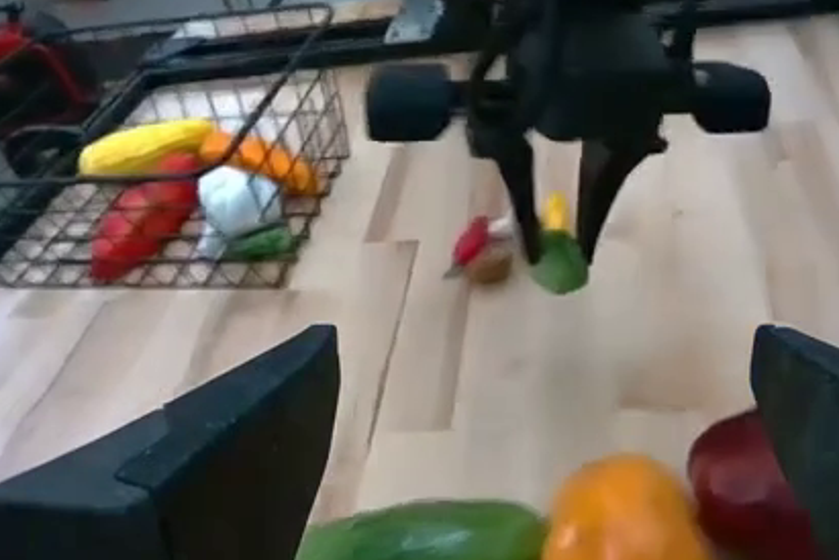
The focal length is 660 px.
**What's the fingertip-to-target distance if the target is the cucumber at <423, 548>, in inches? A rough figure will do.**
8

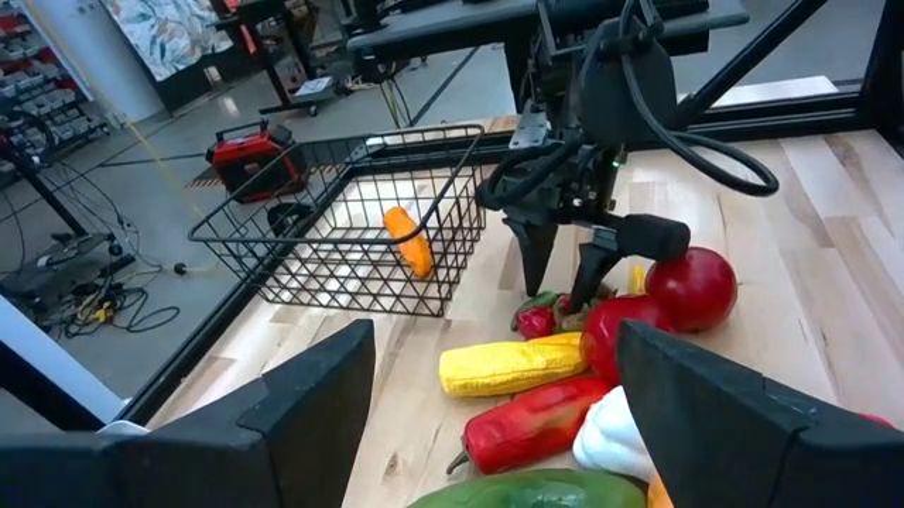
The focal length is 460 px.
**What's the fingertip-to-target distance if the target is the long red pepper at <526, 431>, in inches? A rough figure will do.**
9

